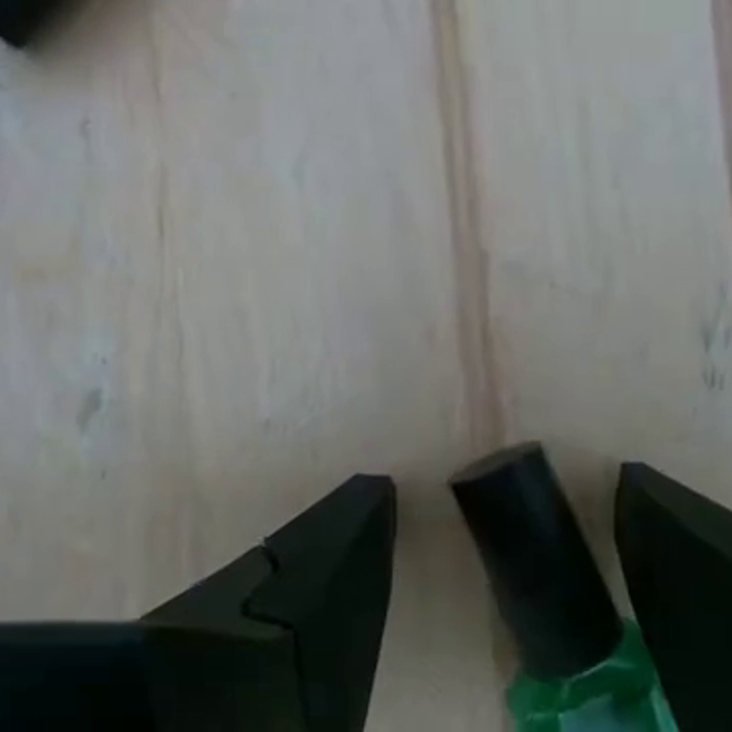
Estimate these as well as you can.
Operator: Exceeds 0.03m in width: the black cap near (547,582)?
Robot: No.
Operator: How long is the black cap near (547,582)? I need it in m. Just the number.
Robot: 0.033
